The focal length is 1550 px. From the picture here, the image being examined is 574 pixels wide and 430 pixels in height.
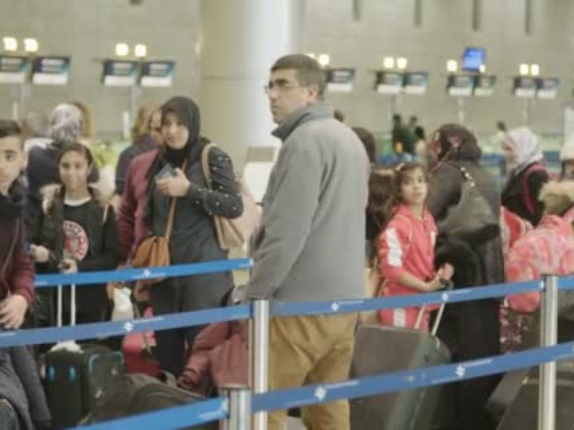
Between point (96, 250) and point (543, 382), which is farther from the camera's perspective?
point (96, 250)

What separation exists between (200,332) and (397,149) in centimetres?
2590

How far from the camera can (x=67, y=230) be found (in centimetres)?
844

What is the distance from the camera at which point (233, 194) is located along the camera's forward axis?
24.4ft

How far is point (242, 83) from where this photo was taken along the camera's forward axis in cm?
1571

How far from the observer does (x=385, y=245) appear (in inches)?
318

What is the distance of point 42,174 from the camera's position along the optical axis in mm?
9273

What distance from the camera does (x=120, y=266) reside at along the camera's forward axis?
30.0 ft

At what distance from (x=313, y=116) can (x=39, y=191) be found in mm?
3528

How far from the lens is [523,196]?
30.4 ft

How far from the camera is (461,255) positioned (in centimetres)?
802

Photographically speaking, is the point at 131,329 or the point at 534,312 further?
the point at 534,312

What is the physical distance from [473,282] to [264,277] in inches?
102

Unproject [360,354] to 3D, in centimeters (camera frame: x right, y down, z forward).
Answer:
(35, 65, 728)

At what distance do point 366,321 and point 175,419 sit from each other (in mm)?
4168

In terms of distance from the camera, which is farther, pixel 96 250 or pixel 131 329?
pixel 96 250

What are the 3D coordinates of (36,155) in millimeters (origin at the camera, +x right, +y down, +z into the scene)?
(-1504, -360, 9384)

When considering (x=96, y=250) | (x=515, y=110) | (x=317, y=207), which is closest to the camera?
(x=317, y=207)

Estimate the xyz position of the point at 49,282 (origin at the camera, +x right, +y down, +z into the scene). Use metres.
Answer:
(-1.15, 0.33, 7.56)

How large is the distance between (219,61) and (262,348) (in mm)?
10514

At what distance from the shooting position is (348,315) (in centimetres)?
582

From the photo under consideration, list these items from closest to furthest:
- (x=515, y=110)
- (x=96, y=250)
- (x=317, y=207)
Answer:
1. (x=317, y=207)
2. (x=96, y=250)
3. (x=515, y=110)

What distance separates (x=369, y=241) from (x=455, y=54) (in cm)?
3222
